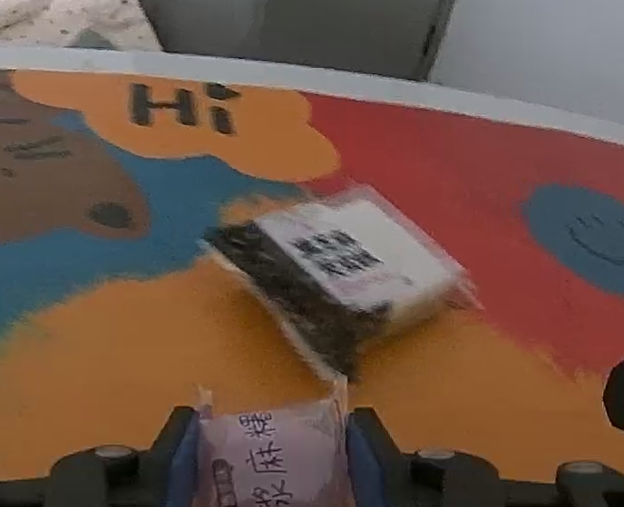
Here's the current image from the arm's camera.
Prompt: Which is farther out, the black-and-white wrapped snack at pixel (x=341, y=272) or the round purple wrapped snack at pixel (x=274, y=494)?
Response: The black-and-white wrapped snack.

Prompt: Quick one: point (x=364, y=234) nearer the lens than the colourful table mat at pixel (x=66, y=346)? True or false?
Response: False.

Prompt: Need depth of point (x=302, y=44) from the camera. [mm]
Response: About 1955 mm.

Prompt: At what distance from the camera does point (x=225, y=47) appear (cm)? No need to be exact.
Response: About 82 cm.

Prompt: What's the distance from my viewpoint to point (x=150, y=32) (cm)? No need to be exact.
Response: About 82 cm.

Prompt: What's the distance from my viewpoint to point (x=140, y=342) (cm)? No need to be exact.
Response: About 21 cm.

